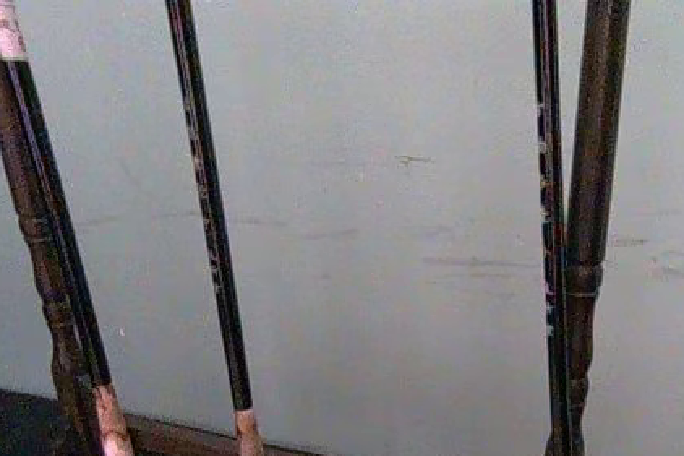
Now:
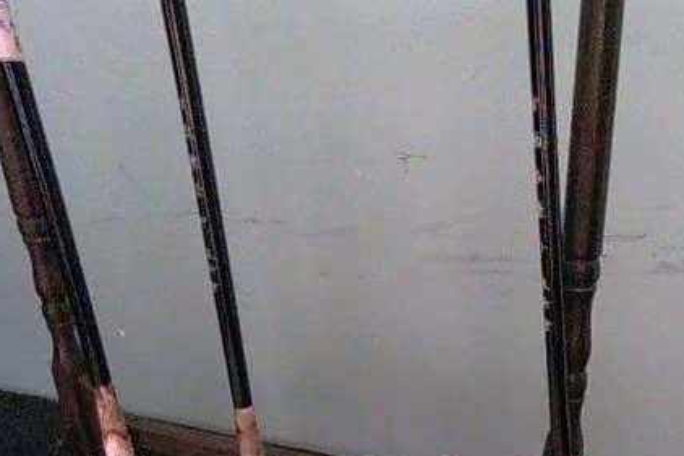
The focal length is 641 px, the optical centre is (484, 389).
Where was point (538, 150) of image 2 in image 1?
[543, 155]
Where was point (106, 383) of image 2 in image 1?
[105, 383]
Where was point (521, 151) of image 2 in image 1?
[524, 156]
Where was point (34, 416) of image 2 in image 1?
[33, 416]
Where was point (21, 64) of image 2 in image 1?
[25, 63]
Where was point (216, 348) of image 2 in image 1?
[216, 349]
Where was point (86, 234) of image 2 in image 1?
[87, 234]
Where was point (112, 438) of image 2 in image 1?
[111, 439]
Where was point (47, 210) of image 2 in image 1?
[49, 209]
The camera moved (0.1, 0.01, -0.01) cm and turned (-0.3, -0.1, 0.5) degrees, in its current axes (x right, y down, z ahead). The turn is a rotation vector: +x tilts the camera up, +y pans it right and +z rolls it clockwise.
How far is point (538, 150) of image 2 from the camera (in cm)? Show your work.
Match in image 1: (543, 155)
Lens distortion: small
Corrected for the turn = (543, 155) rotated by (0.3, 0.1, -0.5) degrees = (542, 151)
Disparity in x = 542 - 538 = 4 px, too small to triangulate
Depth ≈ 18.6 cm
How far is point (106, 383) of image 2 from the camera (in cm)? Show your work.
Match in image 1: (105, 383)
Lens distortion: small
Corrected for the turn = (105, 383) rotated by (0.3, 0.1, -0.5) degrees = (106, 383)
Disparity in x = 106 - 106 = 0 px, too small to triangulate
Depth ≈ 29.7 cm
